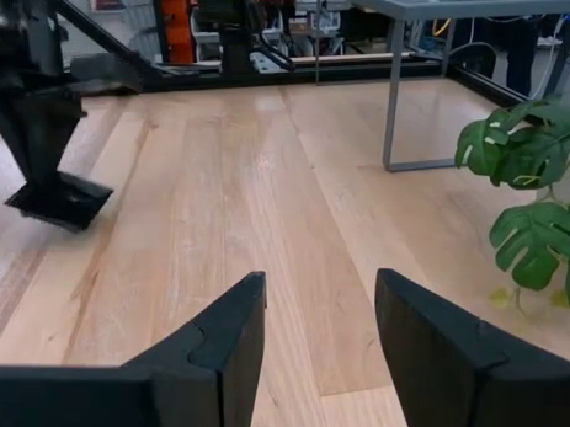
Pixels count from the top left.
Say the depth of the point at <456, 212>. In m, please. Approximately 0.353 metres.
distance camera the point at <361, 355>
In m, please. Depth: 0.232 metres.
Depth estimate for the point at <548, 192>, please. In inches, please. Depth: 10.2 inches.
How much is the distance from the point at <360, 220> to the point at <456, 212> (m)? 0.087 metres
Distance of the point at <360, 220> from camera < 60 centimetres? Yes
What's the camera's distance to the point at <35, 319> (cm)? Estimated at 25.3 centimetres.
